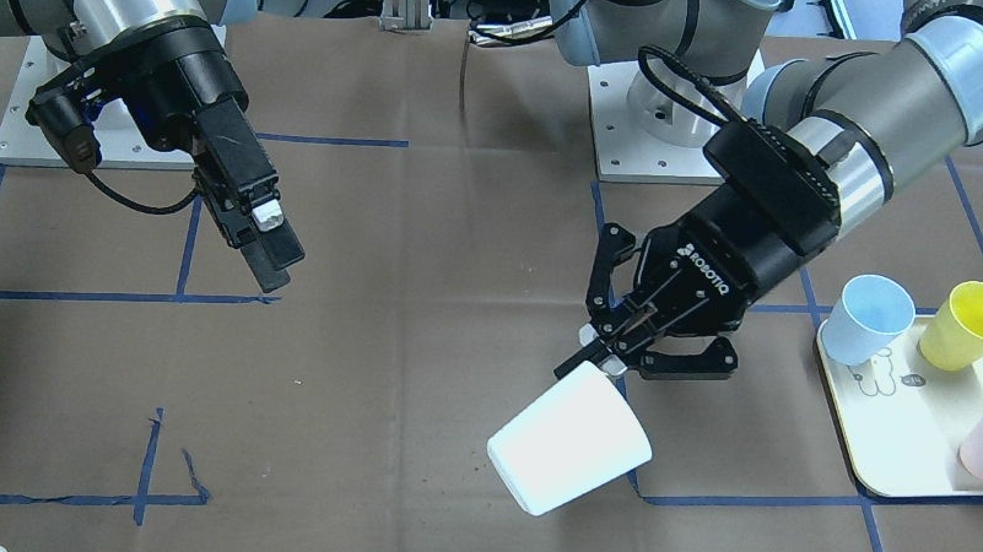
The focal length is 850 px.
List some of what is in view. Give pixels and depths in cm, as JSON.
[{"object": "yellow cup", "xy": [973, 320], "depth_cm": 94.1}]
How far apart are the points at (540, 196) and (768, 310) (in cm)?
30.4
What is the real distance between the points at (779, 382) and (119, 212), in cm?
78.5
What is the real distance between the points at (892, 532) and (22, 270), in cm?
97.9
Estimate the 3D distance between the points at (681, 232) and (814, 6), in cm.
210.4
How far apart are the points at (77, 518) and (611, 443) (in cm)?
56.3
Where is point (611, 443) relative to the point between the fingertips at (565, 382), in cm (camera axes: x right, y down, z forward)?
2.5, 3.7, -2.9
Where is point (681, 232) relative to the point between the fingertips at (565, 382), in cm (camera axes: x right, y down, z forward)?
7.4, -9.6, -0.7
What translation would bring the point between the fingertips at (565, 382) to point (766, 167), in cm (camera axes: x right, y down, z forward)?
10.0, -11.9, -8.7
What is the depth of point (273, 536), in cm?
82.9
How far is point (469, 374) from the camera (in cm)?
92.7
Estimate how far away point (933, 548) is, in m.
0.858
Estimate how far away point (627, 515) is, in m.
0.858
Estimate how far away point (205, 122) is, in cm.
51.3
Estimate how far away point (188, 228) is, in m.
1.010
